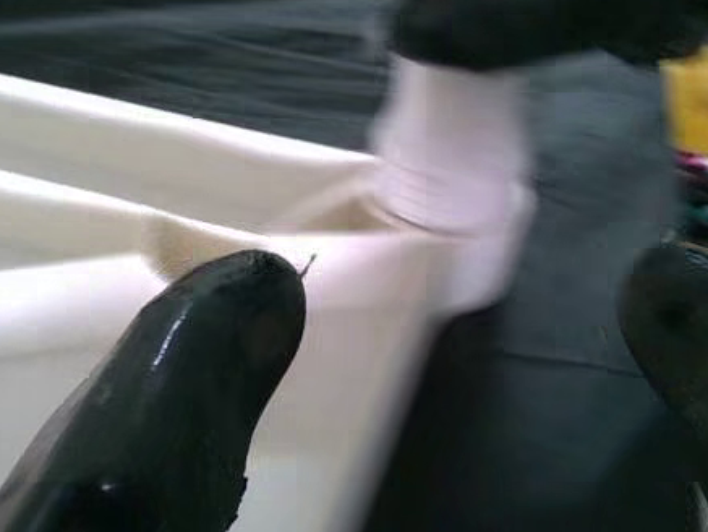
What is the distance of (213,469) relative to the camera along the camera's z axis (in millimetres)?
73

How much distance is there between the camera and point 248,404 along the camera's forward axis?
0.084 metres

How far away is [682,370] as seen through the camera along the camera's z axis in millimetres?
82

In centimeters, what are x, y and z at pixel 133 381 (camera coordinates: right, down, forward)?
(-2.1, 1.1, 6.6)

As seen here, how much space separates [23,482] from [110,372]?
1.2 centimetres

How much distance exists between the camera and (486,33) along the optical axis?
14.7cm

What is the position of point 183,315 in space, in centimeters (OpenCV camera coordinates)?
(-1.8, 0.5, 7.3)

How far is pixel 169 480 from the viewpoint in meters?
0.063

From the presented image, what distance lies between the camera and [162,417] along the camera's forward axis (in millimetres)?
64

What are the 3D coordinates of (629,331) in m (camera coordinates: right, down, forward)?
(0.042, 0.010, 0.097)

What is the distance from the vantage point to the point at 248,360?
0.084 metres

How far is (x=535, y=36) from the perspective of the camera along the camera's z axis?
0.147 metres

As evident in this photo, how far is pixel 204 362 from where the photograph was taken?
0.234 ft
